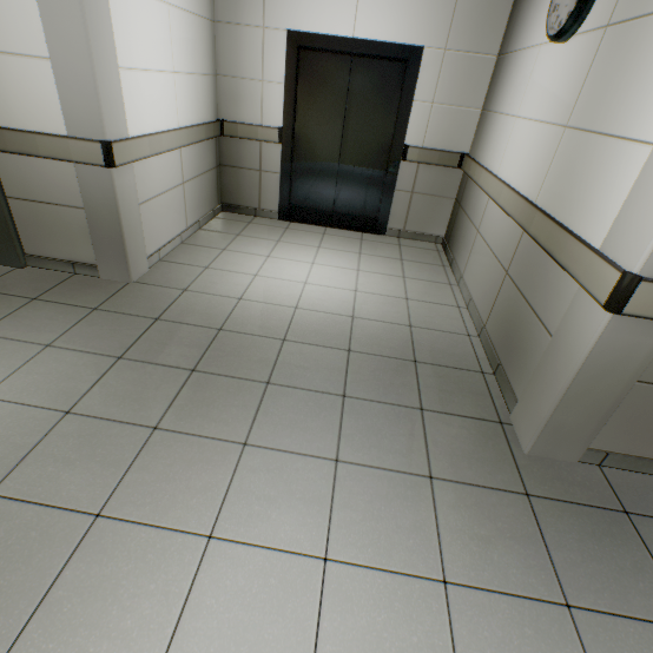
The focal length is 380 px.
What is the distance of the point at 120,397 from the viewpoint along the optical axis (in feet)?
7.22

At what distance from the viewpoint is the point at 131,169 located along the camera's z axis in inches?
120

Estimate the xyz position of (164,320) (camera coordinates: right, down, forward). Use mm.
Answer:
(-1261, -52, 2911)

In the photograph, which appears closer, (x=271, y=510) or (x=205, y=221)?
(x=271, y=510)

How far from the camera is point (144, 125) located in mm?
3164

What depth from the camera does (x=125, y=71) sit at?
2.82 metres

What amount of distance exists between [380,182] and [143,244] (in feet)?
10.0

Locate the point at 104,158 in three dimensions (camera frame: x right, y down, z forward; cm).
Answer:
(-164, -124, 274)

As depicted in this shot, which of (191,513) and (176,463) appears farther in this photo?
(176,463)

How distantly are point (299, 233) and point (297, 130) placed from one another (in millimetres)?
1281

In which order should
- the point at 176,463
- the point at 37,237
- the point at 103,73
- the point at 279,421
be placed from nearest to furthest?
the point at 176,463 → the point at 279,421 → the point at 103,73 → the point at 37,237

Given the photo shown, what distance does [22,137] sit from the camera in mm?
2728

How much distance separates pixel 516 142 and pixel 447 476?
8.95 ft

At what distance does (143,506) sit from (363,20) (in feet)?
15.8

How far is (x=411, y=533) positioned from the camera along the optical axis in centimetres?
174

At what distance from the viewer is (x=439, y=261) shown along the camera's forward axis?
15.2ft

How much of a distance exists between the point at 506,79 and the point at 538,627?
4.23 meters

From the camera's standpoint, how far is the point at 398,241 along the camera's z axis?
507 cm

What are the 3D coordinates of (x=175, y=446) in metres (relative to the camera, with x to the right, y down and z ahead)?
(-0.80, 0.63, 1.97)

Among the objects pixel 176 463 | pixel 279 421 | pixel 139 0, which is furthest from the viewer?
pixel 139 0

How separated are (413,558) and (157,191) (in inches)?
140

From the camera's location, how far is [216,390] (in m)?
2.34

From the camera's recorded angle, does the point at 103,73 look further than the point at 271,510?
Yes
